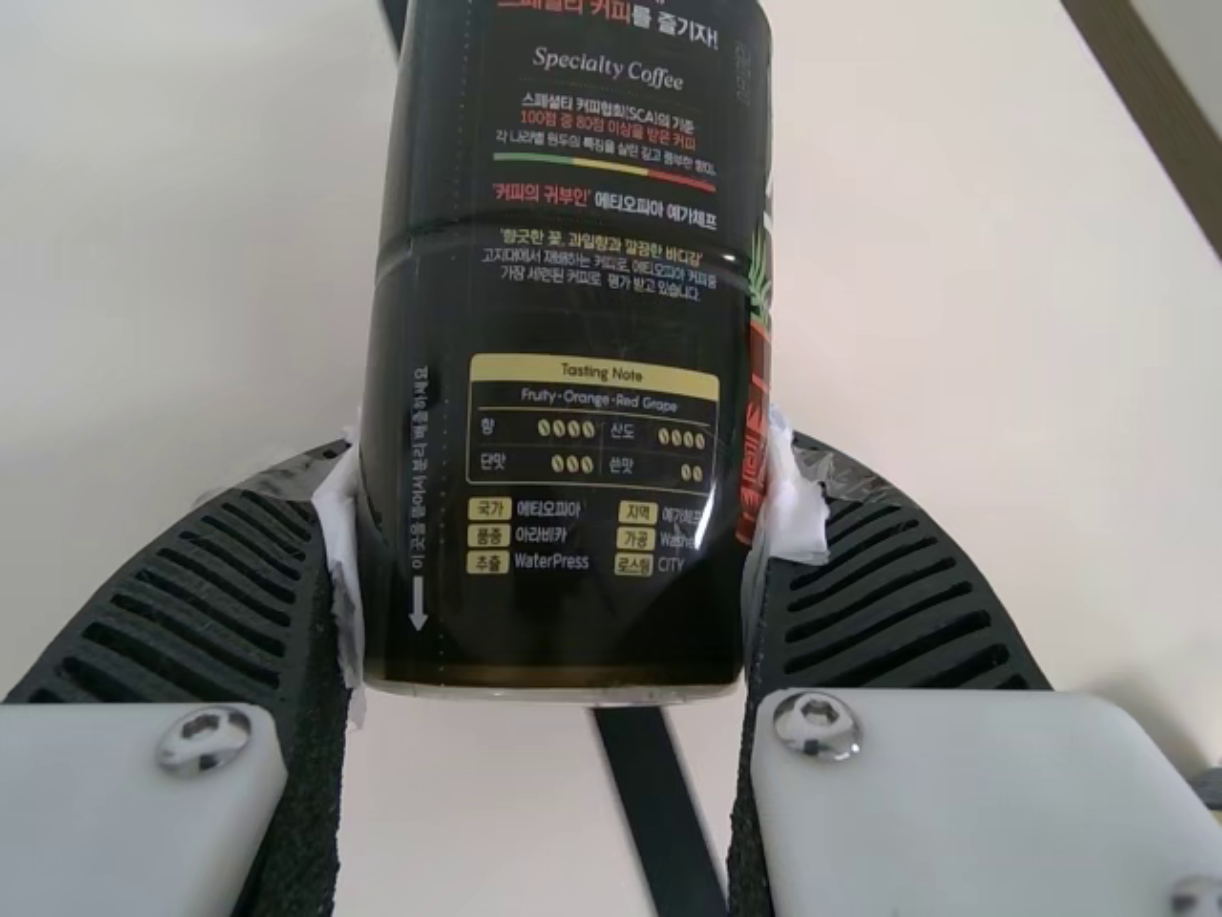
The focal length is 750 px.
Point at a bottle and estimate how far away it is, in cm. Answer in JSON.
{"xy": [566, 415], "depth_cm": 9.1}
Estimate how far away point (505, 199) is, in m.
0.094
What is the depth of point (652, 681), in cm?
9.1
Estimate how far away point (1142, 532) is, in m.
0.257
